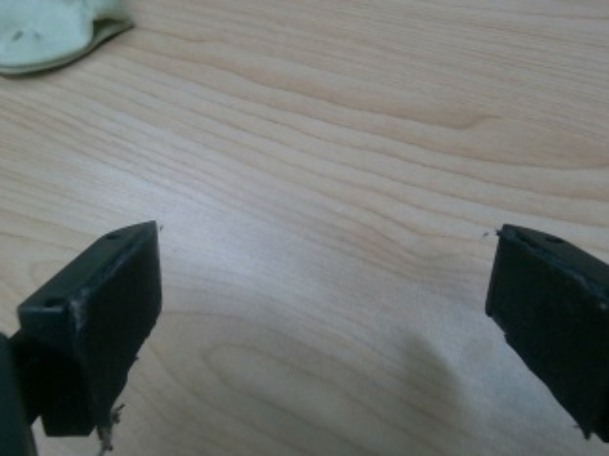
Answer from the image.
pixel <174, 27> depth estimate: 20.6 cm
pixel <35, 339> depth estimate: 6.0 cm
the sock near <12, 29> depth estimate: 19.6 cm
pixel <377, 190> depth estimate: 14.9 cm
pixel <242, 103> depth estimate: 17.4 cm
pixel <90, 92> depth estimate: 17.8 cm
